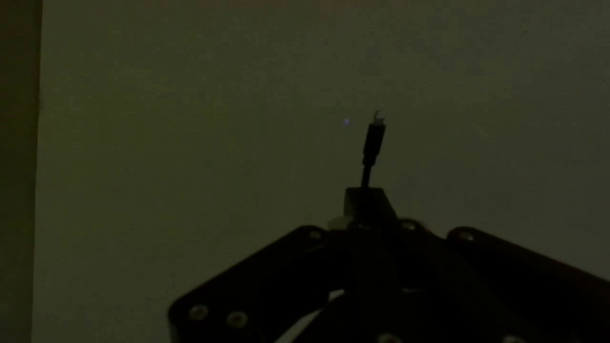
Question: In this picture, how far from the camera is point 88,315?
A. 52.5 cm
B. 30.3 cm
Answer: B

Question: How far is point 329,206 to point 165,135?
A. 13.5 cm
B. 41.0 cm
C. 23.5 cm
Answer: A

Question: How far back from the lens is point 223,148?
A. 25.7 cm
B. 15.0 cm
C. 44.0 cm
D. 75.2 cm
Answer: A

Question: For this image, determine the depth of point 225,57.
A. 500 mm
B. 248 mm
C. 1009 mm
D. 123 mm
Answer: B

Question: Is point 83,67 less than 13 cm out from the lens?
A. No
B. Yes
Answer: A

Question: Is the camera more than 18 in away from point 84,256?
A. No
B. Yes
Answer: A

